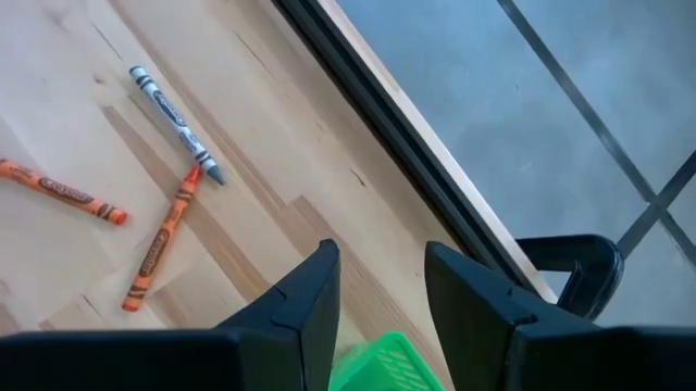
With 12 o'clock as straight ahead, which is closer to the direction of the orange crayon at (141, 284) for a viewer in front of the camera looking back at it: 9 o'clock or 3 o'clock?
3 o'clock
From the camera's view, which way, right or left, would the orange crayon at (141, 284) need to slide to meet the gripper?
Right
